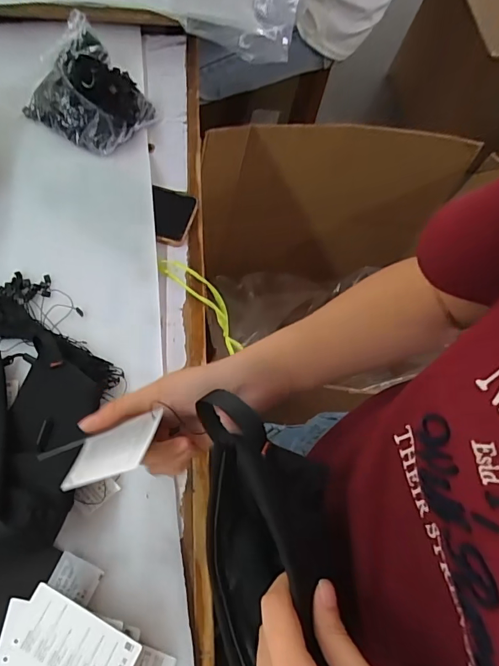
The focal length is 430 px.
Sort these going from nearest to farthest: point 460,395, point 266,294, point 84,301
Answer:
point 460,395 < point 84,301 < point 266,294

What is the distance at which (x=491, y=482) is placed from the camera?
0.239m

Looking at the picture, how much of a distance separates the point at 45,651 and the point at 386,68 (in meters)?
2.567

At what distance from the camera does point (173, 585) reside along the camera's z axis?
34.8 cm

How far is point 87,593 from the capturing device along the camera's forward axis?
0.324m

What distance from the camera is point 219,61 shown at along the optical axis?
2.998 feet

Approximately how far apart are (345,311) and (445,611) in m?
0.222

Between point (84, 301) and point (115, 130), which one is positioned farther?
point (115, 130)

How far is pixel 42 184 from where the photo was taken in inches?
20.84

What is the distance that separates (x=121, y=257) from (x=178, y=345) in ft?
0.444

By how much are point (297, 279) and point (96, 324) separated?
0.888 meters

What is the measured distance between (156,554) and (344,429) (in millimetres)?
199

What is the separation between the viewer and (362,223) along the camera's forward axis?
46.89 inches

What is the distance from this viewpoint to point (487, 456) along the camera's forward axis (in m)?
0.244

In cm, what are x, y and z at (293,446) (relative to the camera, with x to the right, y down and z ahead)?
(3.6, 11.9, 43.9)

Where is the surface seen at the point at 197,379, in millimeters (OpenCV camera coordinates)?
(-44, 38, 318)

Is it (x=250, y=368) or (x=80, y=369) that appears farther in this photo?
(x=80, y=369)

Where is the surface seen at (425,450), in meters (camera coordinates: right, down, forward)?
(0.096, 0.075, 0.279)

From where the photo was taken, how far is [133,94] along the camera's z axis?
0.613 meters

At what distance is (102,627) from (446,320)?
370 mm

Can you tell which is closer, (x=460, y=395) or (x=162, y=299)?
(x=460, y=395)

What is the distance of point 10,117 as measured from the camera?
58.8cm

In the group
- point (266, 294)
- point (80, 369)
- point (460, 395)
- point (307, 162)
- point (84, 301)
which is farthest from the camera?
point (266, 294)
